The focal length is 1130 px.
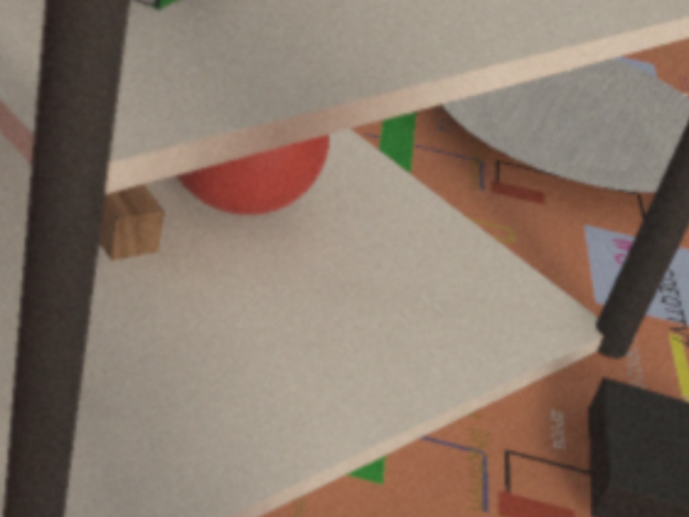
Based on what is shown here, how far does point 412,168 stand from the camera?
0.669 metres

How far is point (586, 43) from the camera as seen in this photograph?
39.4 centimetres

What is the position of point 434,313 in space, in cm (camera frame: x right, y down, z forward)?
(4.1, 2.6, 55.0)

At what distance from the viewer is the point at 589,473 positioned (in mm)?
503

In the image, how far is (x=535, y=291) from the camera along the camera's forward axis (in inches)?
22.94

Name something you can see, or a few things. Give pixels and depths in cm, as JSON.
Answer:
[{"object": "block", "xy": [131, 222], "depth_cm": 51.6}, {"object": "box", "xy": [675, 471], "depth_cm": 48.5}, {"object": "plate", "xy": [584, 124], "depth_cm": 75.1}]

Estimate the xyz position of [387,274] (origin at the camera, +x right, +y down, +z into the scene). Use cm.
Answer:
(2.0, 0.7, 56.6)

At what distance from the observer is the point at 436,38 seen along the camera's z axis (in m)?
0.372

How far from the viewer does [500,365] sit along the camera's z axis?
53.1 cm

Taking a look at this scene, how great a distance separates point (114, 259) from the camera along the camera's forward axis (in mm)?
524

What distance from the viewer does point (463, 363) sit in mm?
526
